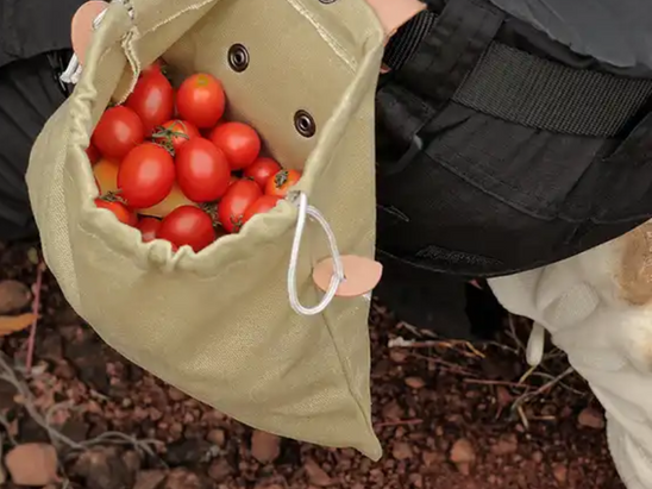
- Before I do anything, I need to know how wide the cherry tomato at pixel (145, 175) is. Tell me briefly.
- 28 mm
- Depth-wise, which is further back, the rock at pixel (107, 470) or the cherry tomato at pixel (145, 175)? Answer in a sentence.
- The rock is the more distant one.
- The rock at pixel (107, 470) to the cherry tomato at pixel (145, 175), how far? Tell me briefly.
- 396 mm
